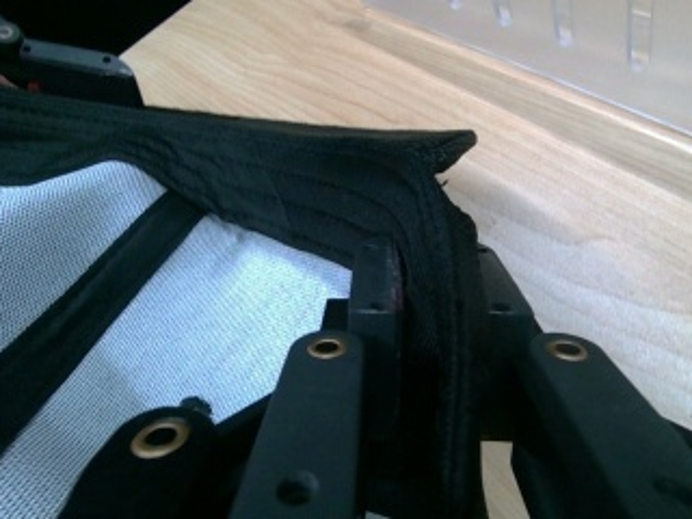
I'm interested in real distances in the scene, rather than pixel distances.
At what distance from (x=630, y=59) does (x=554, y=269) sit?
0.316ft

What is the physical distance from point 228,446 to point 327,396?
15 mm

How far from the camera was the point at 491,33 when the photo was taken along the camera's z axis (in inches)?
10.03

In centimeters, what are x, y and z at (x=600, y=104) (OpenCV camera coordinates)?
(12.6, -7.7, 22.2)

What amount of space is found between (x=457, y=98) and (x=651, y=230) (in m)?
0.130

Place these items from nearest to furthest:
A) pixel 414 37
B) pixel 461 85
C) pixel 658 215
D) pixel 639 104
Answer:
pixel 658 215 → pixel 639 104 → pixel 461 85 → pixel 414 37

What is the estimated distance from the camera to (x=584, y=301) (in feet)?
0.577

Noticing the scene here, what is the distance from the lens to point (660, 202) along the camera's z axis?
0.606 ft

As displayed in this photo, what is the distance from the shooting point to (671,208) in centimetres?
18.2

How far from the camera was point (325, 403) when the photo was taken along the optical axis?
0.060 m

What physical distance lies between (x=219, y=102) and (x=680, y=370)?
0.332m

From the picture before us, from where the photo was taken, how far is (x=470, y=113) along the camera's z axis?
25.3 centimetres

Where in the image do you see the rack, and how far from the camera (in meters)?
[671,55], 0.173 meters

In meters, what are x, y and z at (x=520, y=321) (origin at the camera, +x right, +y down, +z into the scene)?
(0.029, 0.010, 0.076)

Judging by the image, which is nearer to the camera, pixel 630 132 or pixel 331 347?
pixel 331 347

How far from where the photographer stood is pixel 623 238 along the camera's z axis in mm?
183

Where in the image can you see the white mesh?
[44,269]

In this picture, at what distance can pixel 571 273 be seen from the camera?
0.184 metres

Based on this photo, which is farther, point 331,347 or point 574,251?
point 574,251
